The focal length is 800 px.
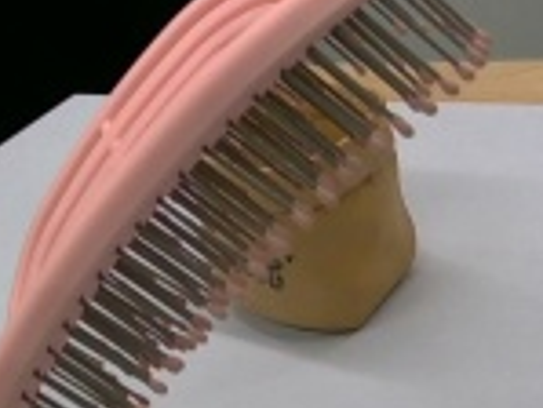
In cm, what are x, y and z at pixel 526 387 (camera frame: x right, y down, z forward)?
(8.2, 6.0, 26.3)

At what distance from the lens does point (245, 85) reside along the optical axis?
122mm

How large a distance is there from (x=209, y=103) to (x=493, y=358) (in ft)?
0.624

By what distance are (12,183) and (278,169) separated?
0.441m

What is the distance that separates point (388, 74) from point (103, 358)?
7.0 cm

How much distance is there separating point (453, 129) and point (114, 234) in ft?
1.073

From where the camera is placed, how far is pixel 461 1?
1.561 m

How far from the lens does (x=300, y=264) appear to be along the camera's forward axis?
29.3 cm

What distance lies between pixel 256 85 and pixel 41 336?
5.5cm

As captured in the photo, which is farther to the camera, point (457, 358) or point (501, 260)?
point (501, 260)

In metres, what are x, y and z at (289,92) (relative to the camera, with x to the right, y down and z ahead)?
(0.002, -0.018, 0.132)

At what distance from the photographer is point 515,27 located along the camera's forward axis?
153.6 centimetres

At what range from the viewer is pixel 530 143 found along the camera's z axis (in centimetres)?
39.5

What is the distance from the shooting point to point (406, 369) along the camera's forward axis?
283 millimetres

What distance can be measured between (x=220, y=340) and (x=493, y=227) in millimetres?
124

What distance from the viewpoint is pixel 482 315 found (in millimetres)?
299

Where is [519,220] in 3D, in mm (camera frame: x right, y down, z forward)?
(101, 8, 344)

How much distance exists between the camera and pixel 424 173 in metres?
0.398

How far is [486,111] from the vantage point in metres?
0.437
